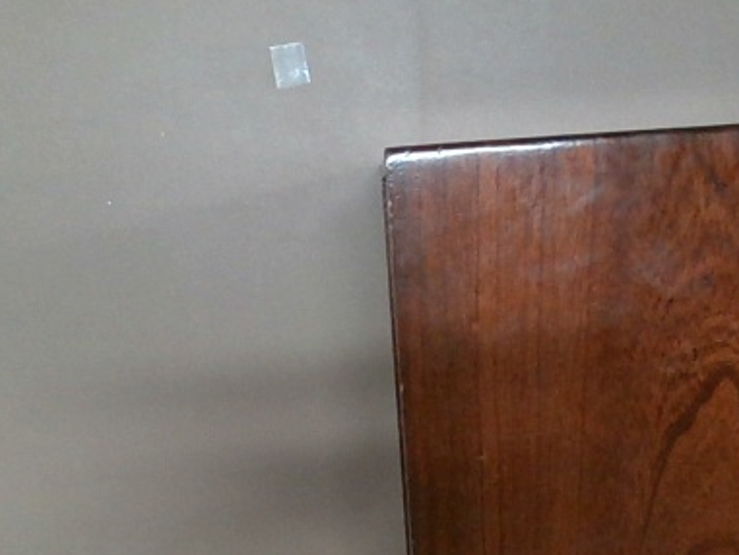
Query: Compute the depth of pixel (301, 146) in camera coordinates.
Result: 21.9 inches
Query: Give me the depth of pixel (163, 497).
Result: 22.9 inches
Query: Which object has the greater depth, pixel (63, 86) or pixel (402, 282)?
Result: pixel (63, 86)
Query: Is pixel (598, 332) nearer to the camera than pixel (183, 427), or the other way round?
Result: pixel (598, 332)
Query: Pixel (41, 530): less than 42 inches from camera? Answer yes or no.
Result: yes
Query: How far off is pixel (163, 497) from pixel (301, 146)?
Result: 11.5 inches
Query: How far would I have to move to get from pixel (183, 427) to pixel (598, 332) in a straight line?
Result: 13.6 inches
